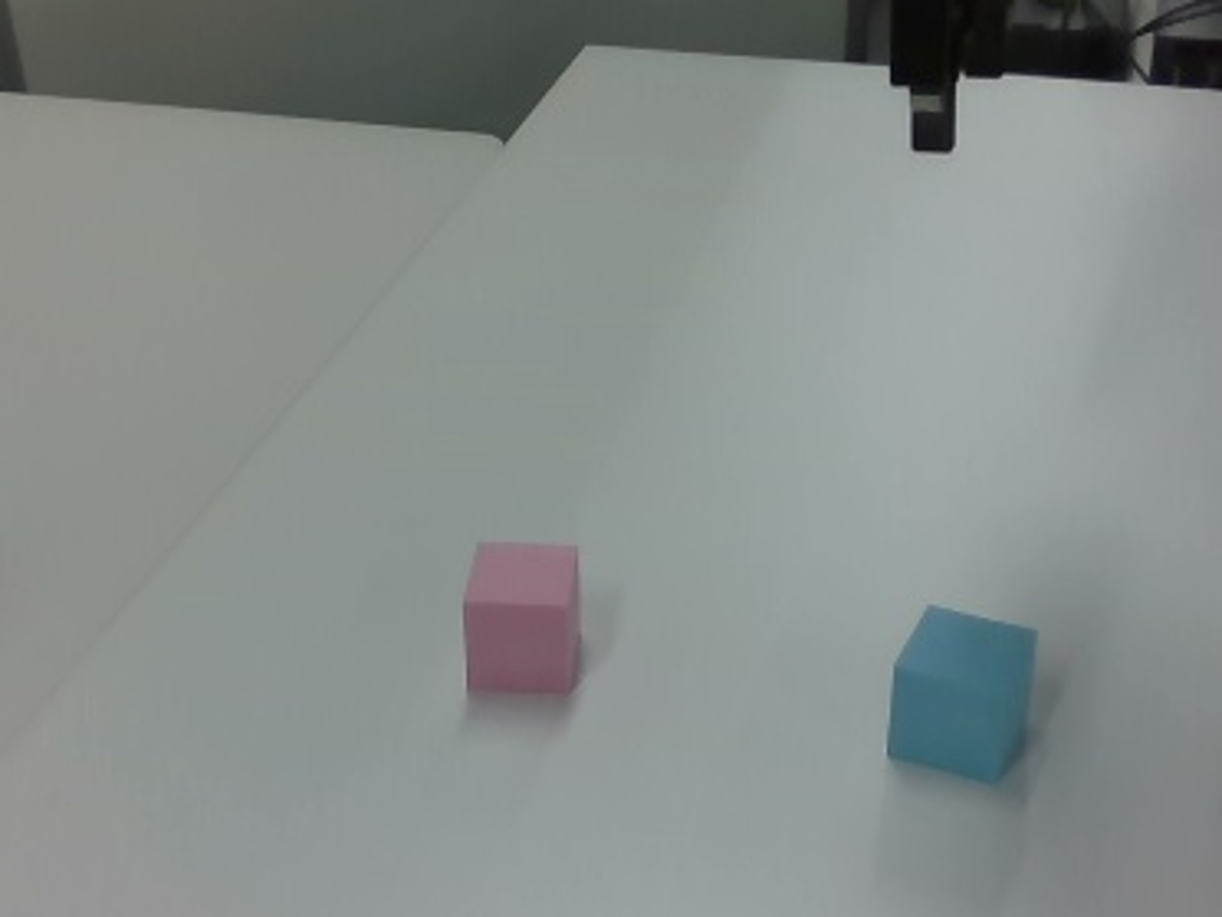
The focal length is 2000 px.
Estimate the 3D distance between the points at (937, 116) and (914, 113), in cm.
1.2
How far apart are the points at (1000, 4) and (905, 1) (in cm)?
12.3
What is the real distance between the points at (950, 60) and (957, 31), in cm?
1.5
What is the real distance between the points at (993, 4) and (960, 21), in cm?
8.7
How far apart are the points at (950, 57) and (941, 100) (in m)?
0.02
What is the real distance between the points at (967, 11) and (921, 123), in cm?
5.9
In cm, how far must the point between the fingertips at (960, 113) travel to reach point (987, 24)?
5.4
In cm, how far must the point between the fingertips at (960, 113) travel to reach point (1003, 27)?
5.4
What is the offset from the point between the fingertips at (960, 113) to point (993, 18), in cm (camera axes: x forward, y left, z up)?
0.6, -1.9, 5.3
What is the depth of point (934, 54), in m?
0.98
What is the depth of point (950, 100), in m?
1.02
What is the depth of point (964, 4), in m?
1.00
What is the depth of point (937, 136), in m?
1.03
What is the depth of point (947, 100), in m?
1.02
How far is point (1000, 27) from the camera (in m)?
1.08
